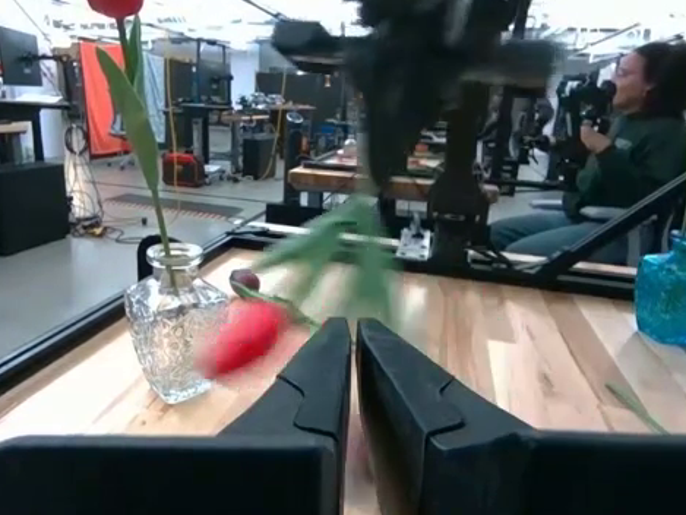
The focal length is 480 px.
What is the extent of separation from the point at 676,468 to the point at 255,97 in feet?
16.257

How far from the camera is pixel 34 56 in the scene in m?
3.369

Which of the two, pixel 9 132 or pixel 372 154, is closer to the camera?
pixel 372 154

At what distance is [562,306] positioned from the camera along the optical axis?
671 mm

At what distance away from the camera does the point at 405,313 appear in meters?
0.608

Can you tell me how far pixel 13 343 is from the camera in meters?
2.060

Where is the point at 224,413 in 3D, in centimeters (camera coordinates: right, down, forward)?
(-9.9, 13.0, 38.8)

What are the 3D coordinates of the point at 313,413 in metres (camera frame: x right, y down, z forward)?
(-0.004, 0.021, 0.063)

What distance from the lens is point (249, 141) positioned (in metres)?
5.045

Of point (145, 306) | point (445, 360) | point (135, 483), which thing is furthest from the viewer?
point (445, 360)

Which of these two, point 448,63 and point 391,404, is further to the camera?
point 448,63

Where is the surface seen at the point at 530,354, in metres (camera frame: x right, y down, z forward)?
(0.203, 0.106, 0.528)

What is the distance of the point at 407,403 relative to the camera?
6.8 cm

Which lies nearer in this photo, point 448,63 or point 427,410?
point 427,410

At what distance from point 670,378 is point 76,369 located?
593mm

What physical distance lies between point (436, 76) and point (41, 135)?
3922 millimetres

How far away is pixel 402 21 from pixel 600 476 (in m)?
0.294

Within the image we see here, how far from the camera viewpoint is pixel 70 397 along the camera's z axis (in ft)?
1.264

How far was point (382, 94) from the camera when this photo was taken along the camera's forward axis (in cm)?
29.2

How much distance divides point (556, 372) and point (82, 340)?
1.615 feet

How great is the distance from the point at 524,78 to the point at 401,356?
0.259 meters

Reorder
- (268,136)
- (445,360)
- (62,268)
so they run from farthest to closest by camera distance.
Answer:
1. (268,136)
2. (62,268)
3. (445,360)

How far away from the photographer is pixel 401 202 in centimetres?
182.4
